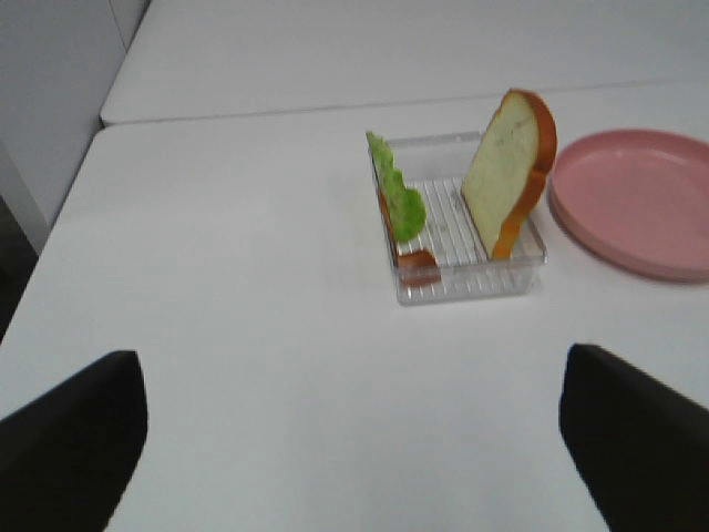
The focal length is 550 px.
Operator: Could you work out how far sideways the hand must move to line up with the lettuce near (396, 200)? Tell me briefly.
Robot: Roughly 1.9 in right.
Operator: Teleop check — nudging the hand 11 in forward, would it still be short of the lettuce near (396, 200)?
Robot: Yes.
